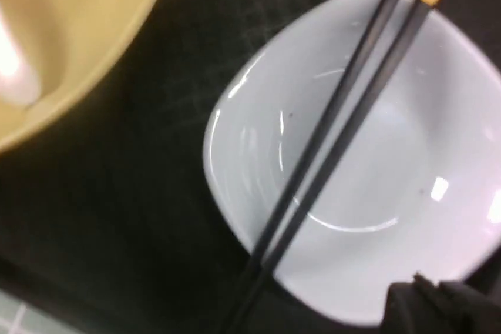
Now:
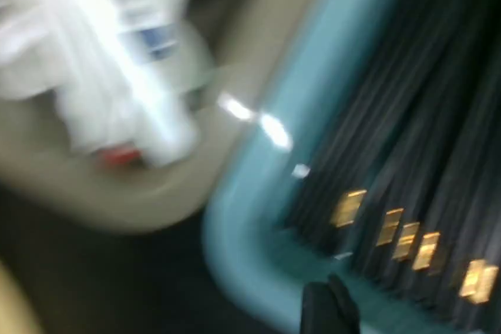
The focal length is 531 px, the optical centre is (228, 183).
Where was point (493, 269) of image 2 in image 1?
out of view
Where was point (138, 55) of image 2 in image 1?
out of view
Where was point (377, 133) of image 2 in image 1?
out of view
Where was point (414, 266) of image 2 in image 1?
out of view
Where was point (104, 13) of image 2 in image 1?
out of view
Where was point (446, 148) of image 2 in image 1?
out of view
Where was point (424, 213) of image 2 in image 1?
out of view
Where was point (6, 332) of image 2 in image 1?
out of view
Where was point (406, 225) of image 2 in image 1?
out of view
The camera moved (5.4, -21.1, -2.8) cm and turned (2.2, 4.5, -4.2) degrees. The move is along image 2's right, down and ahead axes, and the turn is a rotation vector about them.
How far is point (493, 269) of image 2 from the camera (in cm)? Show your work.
Match in image 1: out of view, so can't triangulate
Estimated depth ≈ 27.6 cm
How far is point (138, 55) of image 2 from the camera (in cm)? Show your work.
Match in image 1: out of view, so can't triangulate
Estimated depth ≈ 21.6 cm
